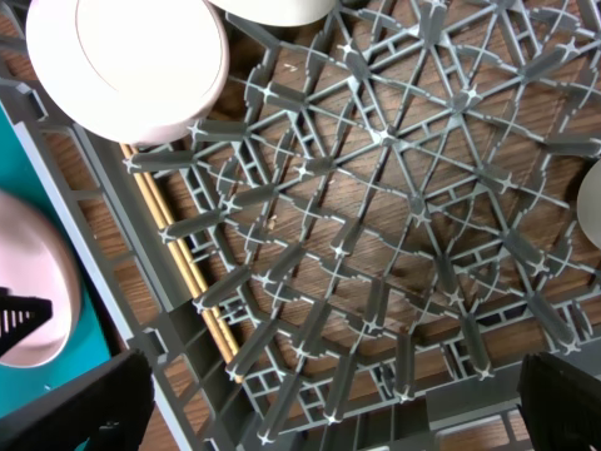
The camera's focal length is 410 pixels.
(1) State whether the wooden chopstick at column 159, row 211 appears left or right of the gripper.
Solution: left
(2) Along the tool's pointing axis, how far past the tip is the wooden chopstick at column 159, row 211? (Unit: millimetres)
Solution: Looks like 238 millimeters.
